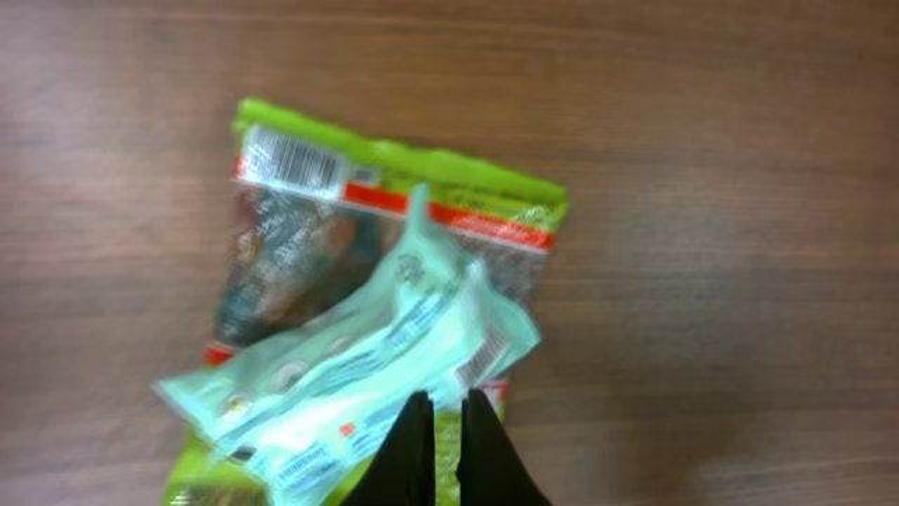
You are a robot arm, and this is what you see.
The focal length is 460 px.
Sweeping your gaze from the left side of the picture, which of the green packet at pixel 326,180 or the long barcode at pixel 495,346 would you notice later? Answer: the long barcode
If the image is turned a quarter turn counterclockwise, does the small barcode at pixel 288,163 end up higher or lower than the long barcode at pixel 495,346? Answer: lower
